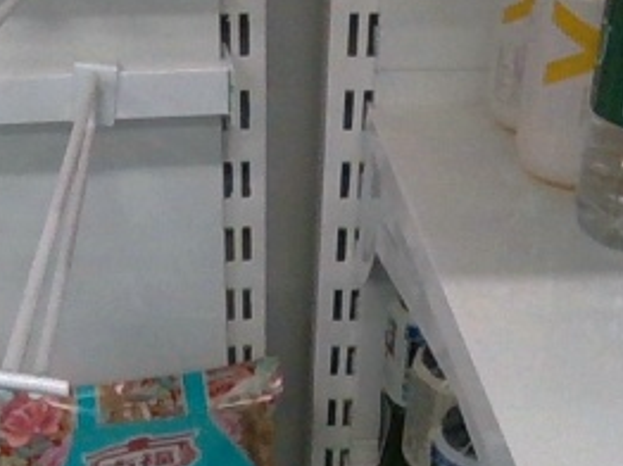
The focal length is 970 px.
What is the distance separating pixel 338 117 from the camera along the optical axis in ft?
2.003

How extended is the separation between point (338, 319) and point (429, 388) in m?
0.132

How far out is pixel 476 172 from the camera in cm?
52.0

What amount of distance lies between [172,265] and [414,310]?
0.226m

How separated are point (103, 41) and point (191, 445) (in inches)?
10.08

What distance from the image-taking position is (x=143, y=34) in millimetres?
558

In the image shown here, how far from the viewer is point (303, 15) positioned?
0.590m

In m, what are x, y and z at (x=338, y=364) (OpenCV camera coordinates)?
(0.019, 0.097, 0.704)

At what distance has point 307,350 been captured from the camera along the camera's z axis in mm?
712

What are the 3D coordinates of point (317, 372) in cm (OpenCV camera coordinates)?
(0.4, 10.3, 70.5)

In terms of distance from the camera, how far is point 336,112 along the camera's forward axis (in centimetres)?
60.9

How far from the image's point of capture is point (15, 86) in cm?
53.8

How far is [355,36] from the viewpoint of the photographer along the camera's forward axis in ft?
1.924

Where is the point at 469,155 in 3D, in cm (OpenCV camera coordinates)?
(8.6, -4.2, 53.9)

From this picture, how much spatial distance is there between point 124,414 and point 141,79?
234mm

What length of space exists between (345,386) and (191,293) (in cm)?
14.2

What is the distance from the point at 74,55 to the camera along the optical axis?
554 mm
